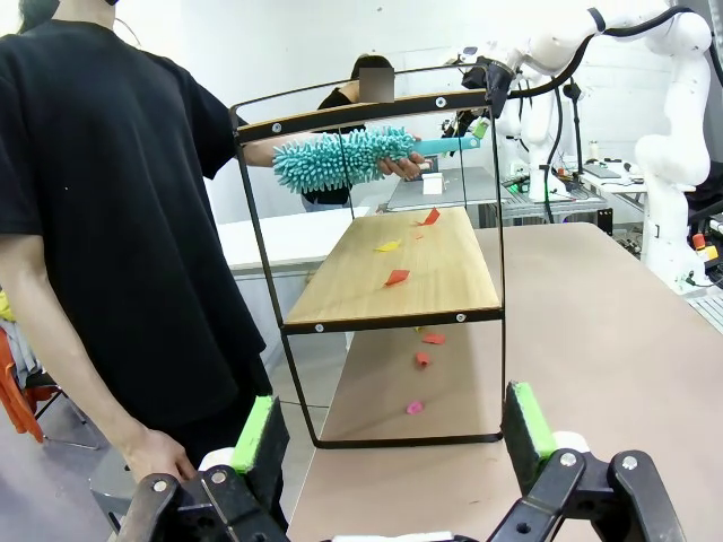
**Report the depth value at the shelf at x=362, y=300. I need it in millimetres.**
390 mm

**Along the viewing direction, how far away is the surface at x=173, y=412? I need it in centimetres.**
46.9 cm

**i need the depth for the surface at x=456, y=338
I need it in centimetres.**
60.5 cm

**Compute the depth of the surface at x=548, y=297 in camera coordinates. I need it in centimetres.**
67.2 cm

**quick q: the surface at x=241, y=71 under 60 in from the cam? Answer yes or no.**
No

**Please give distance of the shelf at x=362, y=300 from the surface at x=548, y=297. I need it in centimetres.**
43.3 cm

